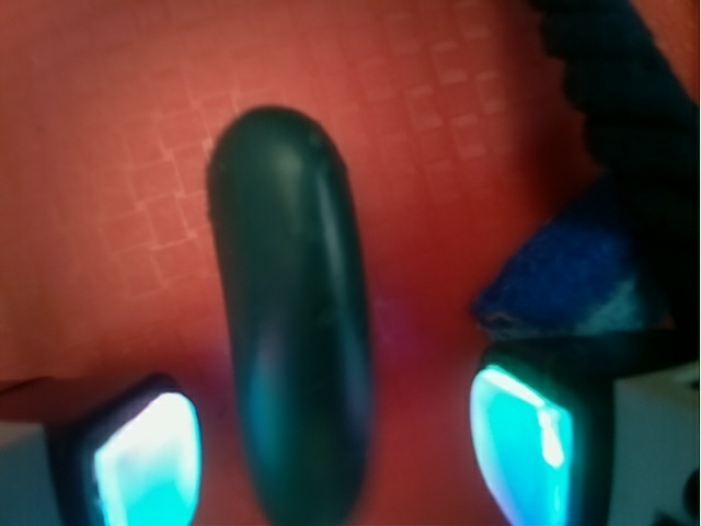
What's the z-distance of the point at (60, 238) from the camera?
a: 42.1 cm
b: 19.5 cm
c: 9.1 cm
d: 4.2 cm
c
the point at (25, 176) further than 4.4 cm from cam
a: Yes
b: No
a
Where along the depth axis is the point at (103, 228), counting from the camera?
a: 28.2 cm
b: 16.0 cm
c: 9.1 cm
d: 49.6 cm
c
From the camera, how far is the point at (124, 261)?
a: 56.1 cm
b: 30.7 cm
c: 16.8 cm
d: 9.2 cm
d
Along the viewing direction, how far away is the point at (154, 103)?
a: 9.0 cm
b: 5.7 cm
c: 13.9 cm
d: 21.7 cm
a
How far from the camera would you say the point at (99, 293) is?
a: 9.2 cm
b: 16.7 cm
a
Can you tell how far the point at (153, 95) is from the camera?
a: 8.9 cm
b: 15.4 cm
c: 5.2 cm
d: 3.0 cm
a
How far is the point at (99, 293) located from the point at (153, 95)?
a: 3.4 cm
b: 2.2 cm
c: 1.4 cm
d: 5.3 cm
d
